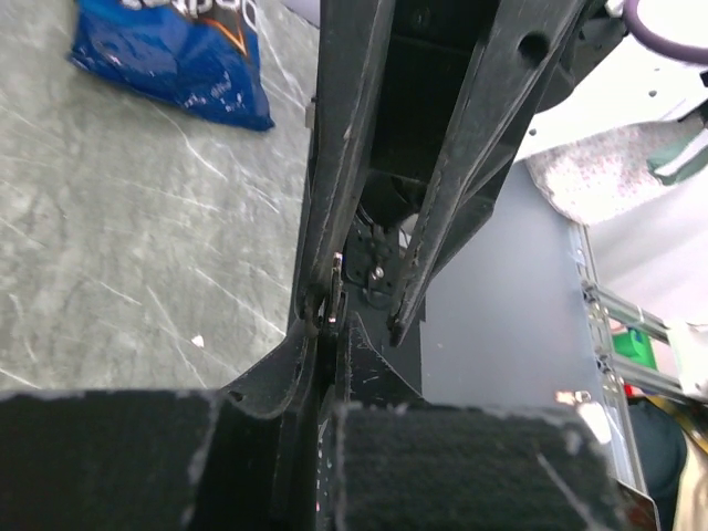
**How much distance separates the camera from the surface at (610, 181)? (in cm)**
72.3 centimeters

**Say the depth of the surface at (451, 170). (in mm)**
105 millimeters

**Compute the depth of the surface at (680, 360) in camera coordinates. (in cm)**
82.7 centimeters

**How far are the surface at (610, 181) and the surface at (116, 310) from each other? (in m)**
0.753 meters

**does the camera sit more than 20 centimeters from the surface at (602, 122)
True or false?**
true

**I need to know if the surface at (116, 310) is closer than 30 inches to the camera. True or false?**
true

